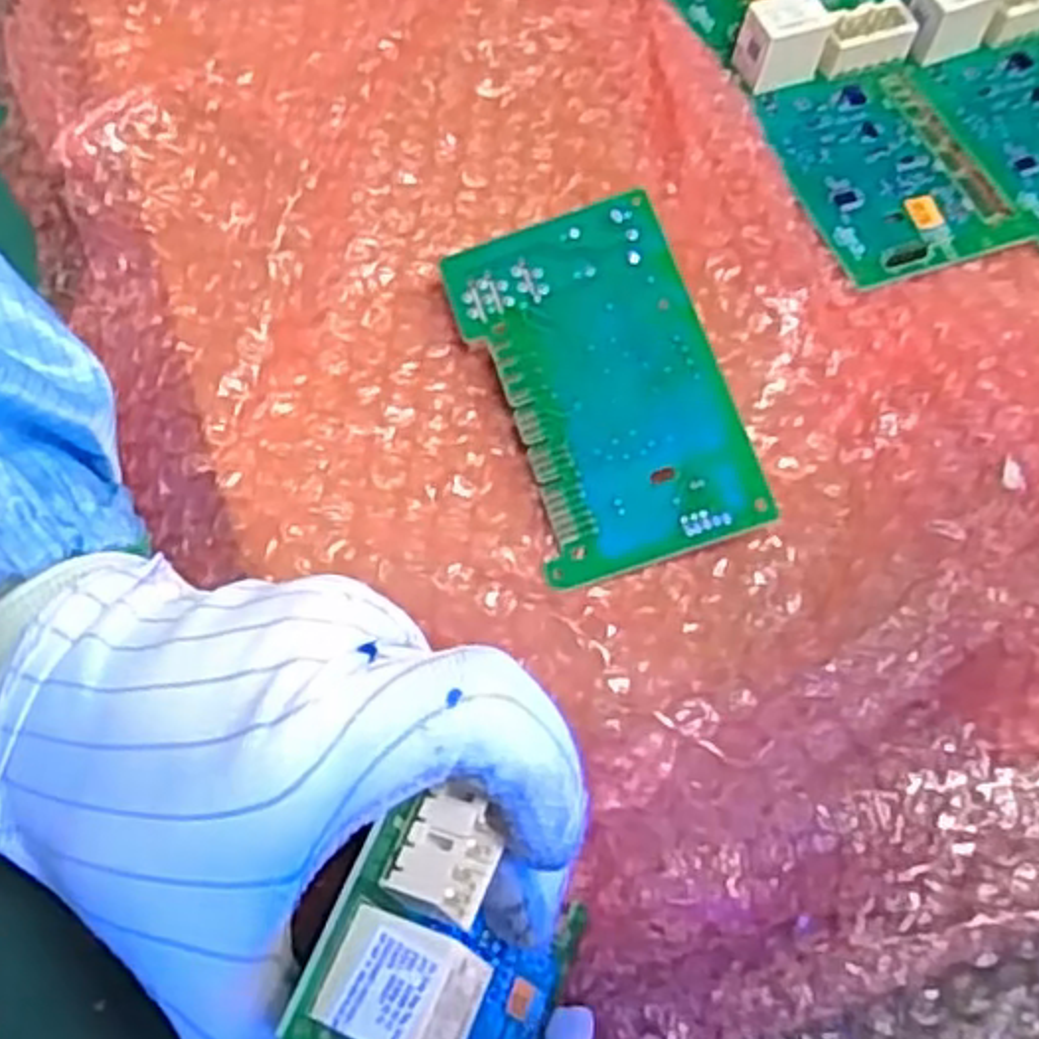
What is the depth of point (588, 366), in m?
0.30
